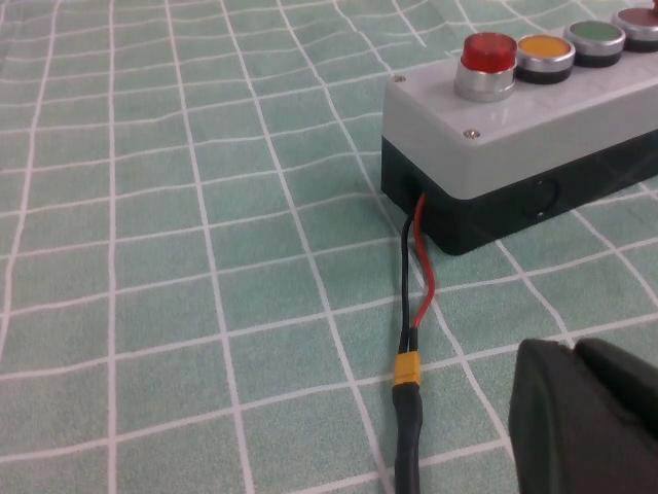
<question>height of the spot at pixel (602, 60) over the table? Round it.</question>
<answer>3 inches.</answer>
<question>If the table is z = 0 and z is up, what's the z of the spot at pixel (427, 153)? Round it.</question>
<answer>2 inches.</answer>
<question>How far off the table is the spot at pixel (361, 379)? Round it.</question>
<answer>0 inches.</answer>
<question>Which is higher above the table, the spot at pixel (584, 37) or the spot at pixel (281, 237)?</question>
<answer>The spot at pixel (584, 37).</answer>
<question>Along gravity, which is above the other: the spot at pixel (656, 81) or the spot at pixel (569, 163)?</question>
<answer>The spot at pixel (656, 81).</answer>
